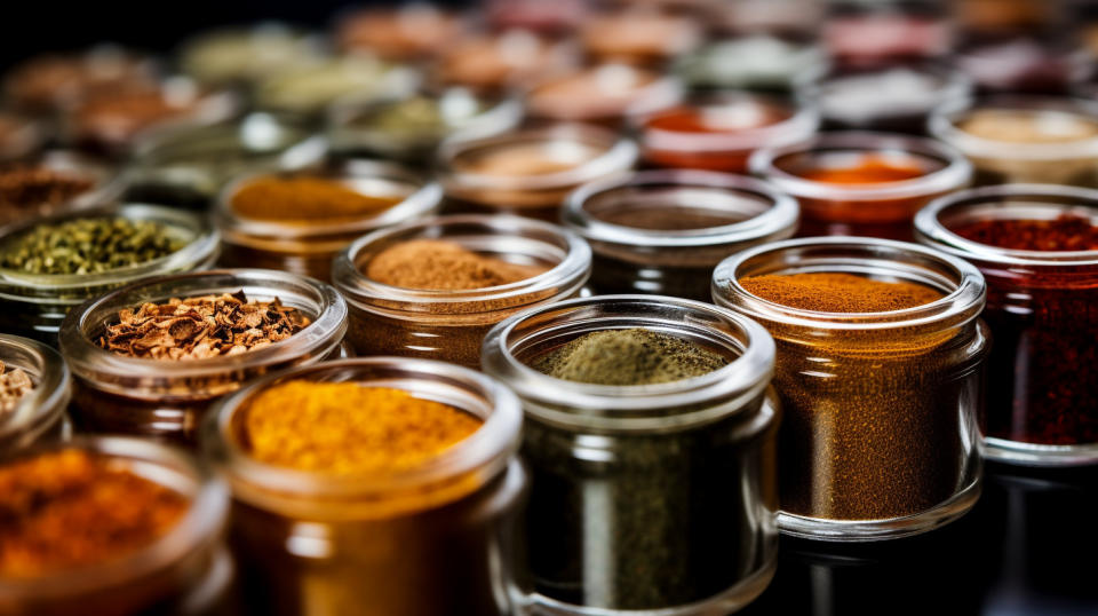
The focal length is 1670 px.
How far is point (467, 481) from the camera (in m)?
0.29
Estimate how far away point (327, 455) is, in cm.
29.5
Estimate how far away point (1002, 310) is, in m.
0.37
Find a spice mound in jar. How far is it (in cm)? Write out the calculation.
Pixel: (349, 427)
Edge pixels: (237, 425), (475, 429)
Span in pixels = √((475 - 237)² + (429 - 425)²) = 238 px
True span ≈ 4.3 cm
Depth = focal length × true span / span in pixels = 1670 × 4.3 / 238 = 30.2 cm
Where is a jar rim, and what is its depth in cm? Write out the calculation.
Pixel: (427, 473)
Edge pixels: (203, 443), (520, 423)
Span in pixels = √((520 - 203)² + (443 - 423)²) = 318 px
True span ≈ 5.6 cm
Depth = focal length × true span / span in pixels = 1670 × 5.6 / 318 = 29.4 cm
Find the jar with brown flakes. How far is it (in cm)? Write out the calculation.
Pixel: (192, 345)
Edge pixels: (76, 381), (341, 299)
Span in pixels = √((341 - 76)² + (381 - 299)²) = 277 px
True span ≈ 5.6 cm
Depth = focal length × true span / span in pixels = 1670 × 5.6 / 277 = 33.8 cm
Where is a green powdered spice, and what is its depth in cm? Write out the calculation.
Pixel: (628, 358)
Edge pixels: (534, 361), (724, 358)
Span in pixels = √((724 - 534)² + (361 - 358)²) = 190 px
True span ≈ 3.7 cm
Depth = focal length × true span / span in pixels = 1670 × 3.7 / 190 = 32.5 cm
